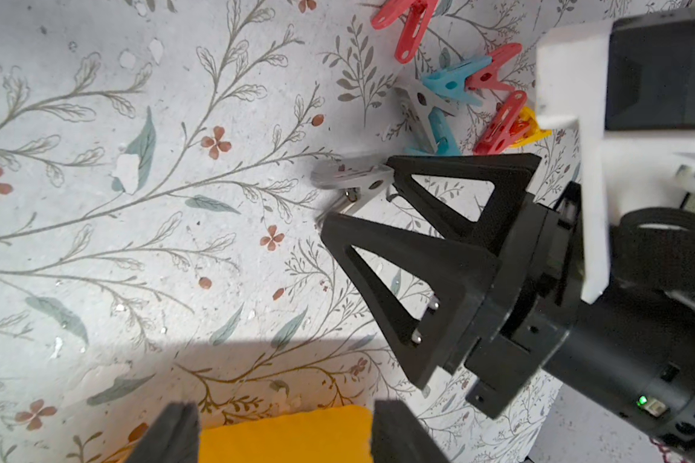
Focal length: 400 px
Is the red clothespin @ (x=482, y=79) inside 60cm of the manipulator's finger tips?

Yep.

